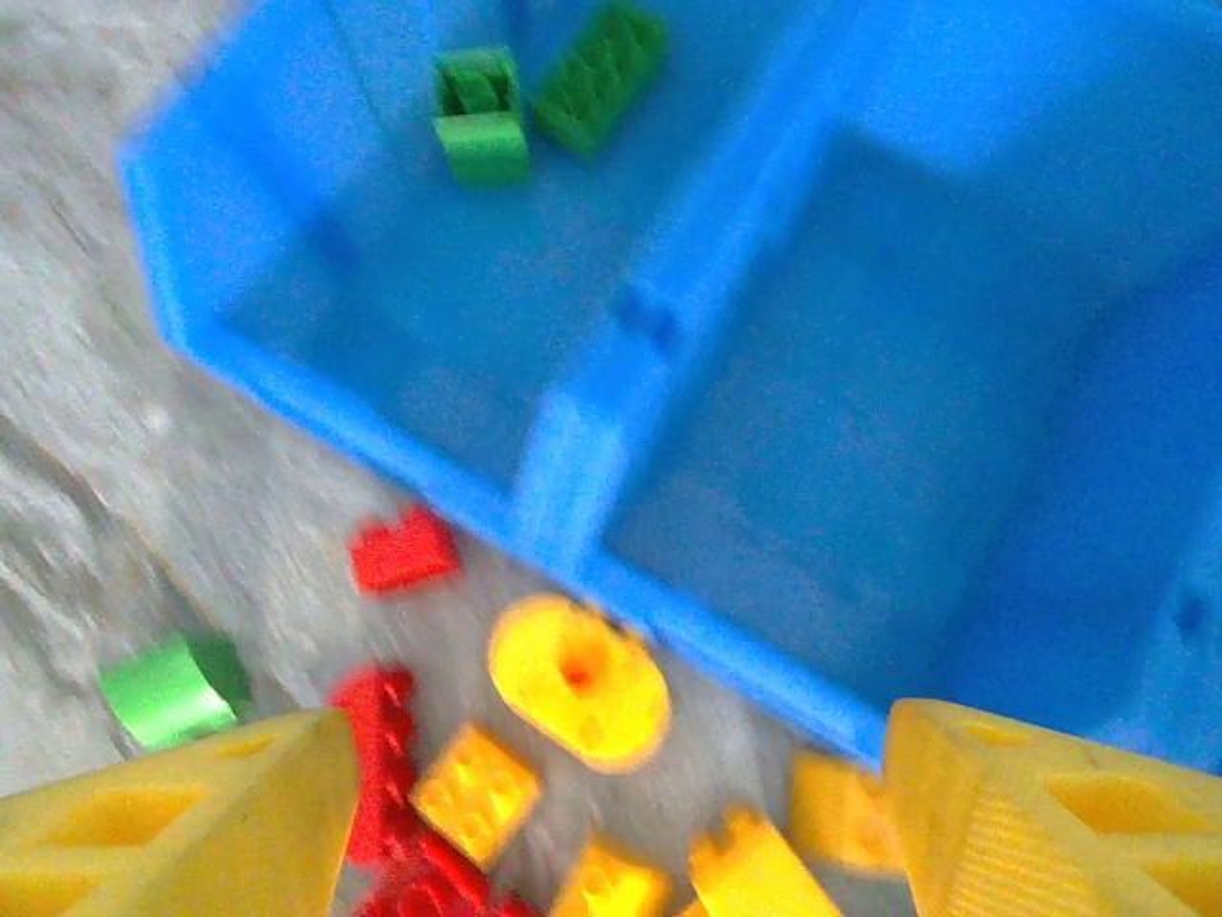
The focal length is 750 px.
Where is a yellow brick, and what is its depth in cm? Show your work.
Pixel: (478, 793)
Edges: (445, 835), (512, 752)
Size in pixels = √((512 − 445)² + (835 − 752)²) = 107 px
True size ≈ 3.4 cm
Depth = focal length × true size / size in pixels = 750 × 3.4 / 107 = 23.8 cm
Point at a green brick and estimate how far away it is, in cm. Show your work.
Pixel: (613, 62)
Edges: (572, 51), (635, 100)
Size in pixels = √((635 − 572)² + (100 − 51)²) = 80 px
True size ≈ 3.3 cm
Depth = focal length × true size / size in pixels = 750 × 3.3 / 80 = 30.9 cm
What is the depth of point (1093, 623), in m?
0.194
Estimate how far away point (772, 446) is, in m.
0.294
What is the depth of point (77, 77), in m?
0.343
